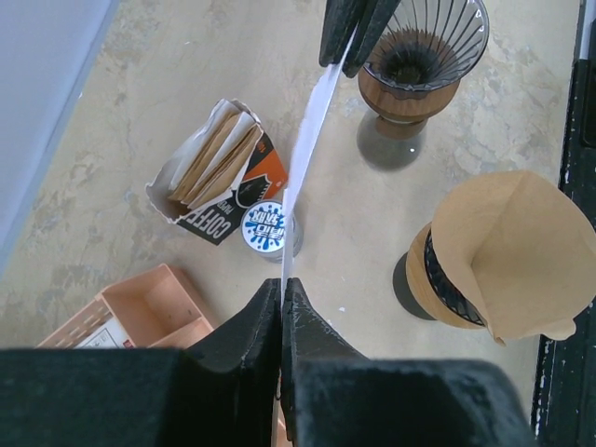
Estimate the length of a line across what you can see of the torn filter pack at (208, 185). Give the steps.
Actual span: about 13.0 cm
Edges: (172, 222), (263, 131)
Apparent span = sqrt((263 - 172)^2 + (222 - 131)^2) = 129 px
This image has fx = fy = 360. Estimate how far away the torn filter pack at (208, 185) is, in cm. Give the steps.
Distance = focal length * actual span / apparent span = 360 * 13.0 / 129 = 36.3 cm
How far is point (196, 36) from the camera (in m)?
0.57
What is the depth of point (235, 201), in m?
0.43
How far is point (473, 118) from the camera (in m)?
0.49
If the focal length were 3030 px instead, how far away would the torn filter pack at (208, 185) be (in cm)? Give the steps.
Distance = focal length * actual span / apparent span = 3030 * 13.0 / 129 = 305.3 cm
